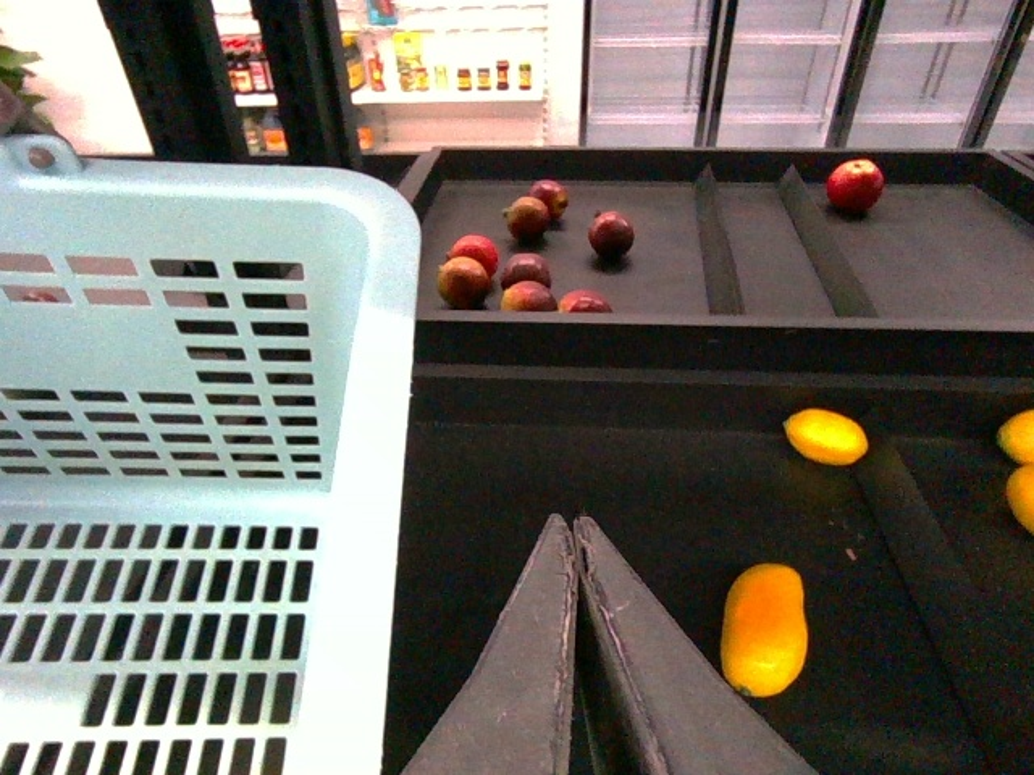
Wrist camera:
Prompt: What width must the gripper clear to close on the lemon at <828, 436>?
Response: 56 millimeters.

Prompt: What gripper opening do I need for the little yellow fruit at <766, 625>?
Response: 66 millimeters.

